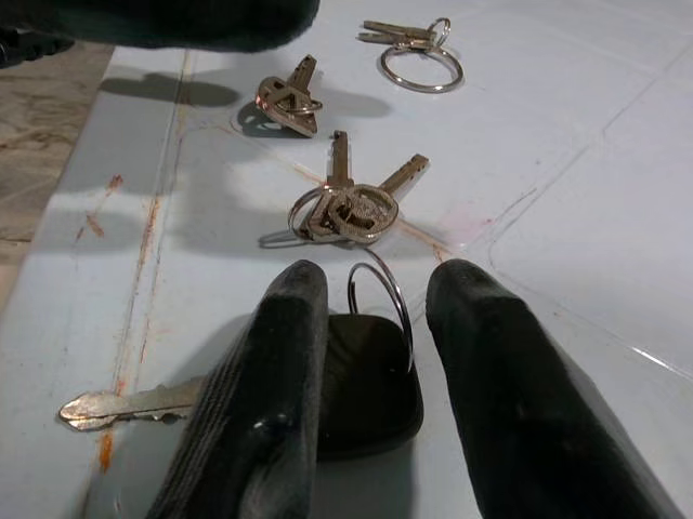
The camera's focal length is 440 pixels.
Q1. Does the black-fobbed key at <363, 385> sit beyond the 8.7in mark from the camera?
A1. no

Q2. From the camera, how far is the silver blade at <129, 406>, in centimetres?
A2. 10.3cm

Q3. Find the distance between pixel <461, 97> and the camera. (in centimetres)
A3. 20.6cm

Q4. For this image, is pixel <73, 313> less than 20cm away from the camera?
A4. yes

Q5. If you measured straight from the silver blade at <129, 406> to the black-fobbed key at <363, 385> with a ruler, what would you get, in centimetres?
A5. 5.5cm

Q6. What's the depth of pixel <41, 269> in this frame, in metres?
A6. 0.124m

